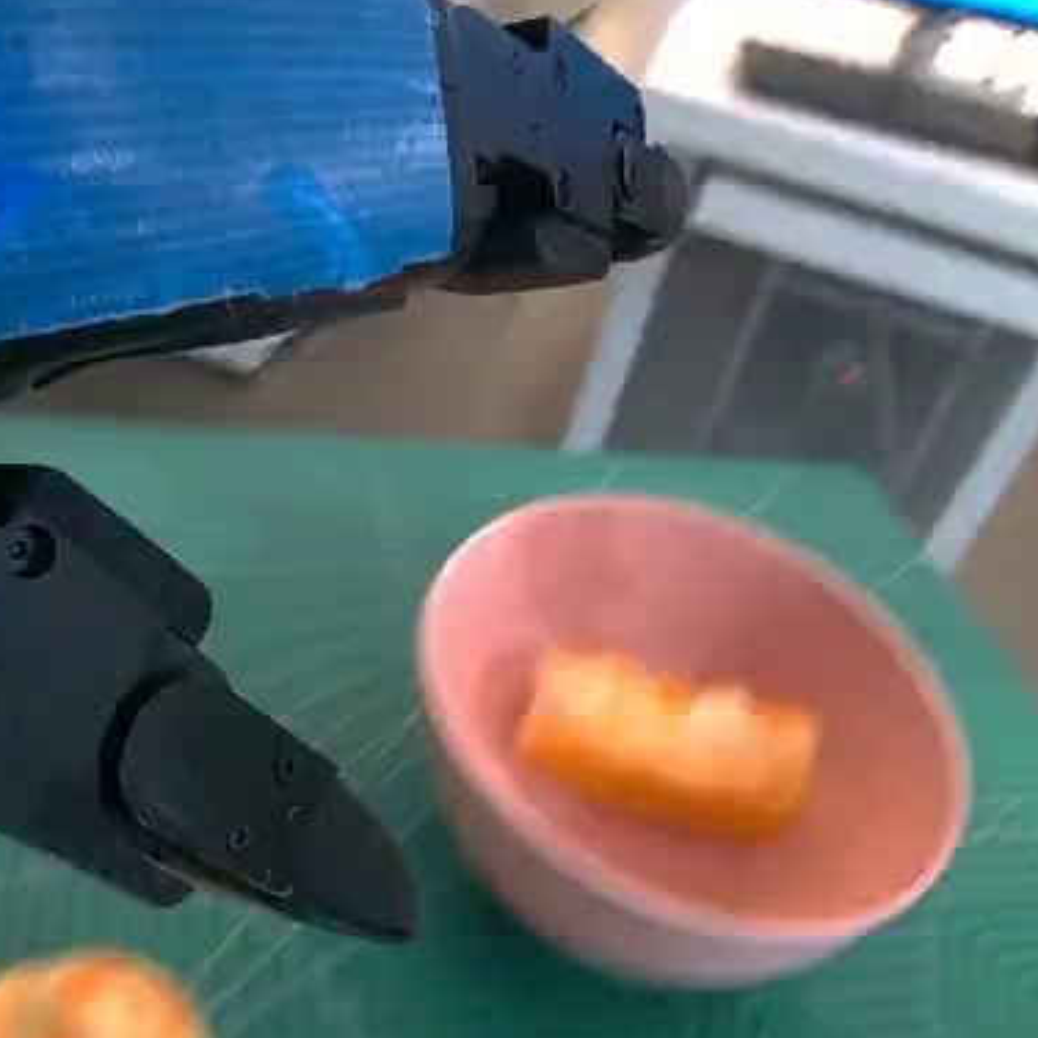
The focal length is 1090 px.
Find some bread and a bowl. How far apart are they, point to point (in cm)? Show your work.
Bread: pixel (686, 755), depth ≈ 39.9 cm
Bowl: pixel (674, 586), depth ≈ 46.3 cm
Offset across the image ≈ 5.5 cm
Depth offset = 46.3 − 39.9 = 6.4 cm
Distance = √(offset across the image² + depth offset²) = √(5.5² + 6.4²) = 8.4 cm
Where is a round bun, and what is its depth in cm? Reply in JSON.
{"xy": [86, 1031], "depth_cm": 27.7}
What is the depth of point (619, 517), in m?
0.46
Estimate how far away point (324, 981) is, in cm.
35.9
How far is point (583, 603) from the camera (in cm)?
45.7
